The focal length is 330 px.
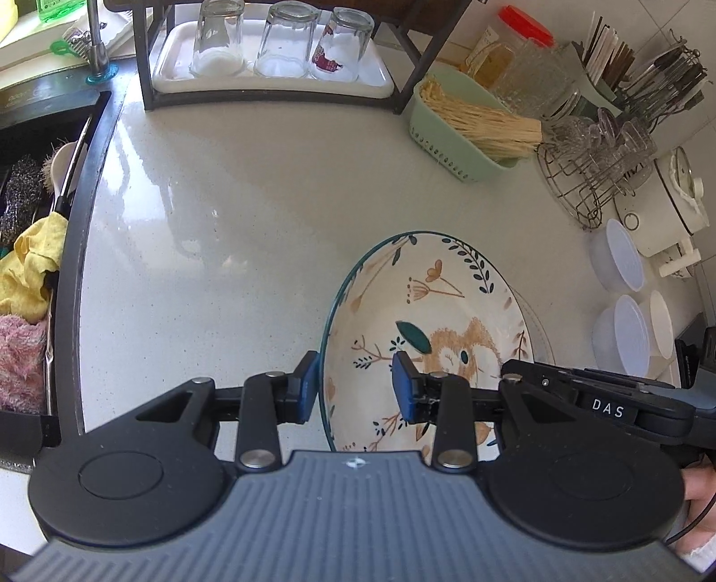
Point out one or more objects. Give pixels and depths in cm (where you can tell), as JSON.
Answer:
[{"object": "bear drawing", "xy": [446, 344], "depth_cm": 22.6}, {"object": "counter", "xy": [224, 215], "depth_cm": 24.9}, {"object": "sink", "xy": [69, 335]}]

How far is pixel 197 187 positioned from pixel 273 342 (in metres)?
0.144

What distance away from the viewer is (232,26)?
0.847ft

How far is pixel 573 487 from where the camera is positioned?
0.044 m

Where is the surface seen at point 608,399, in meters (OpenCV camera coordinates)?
(0.143, 0.067, 0.142)

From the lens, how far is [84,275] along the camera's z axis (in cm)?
19.3

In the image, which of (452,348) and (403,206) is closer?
(452,348)

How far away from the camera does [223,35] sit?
265mm

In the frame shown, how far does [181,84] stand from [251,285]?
22.1 cm

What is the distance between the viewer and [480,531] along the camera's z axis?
39 mm

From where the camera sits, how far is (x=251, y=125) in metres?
0.288

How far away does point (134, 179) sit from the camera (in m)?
0.232

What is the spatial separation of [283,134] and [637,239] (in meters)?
0.652

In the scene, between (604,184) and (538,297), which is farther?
(604,184)

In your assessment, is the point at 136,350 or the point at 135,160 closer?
the point at 136,350

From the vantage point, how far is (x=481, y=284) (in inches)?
9.23

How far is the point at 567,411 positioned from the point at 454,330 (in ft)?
0.524

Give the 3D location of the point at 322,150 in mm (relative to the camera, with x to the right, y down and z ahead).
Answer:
(-34, -125, 303)
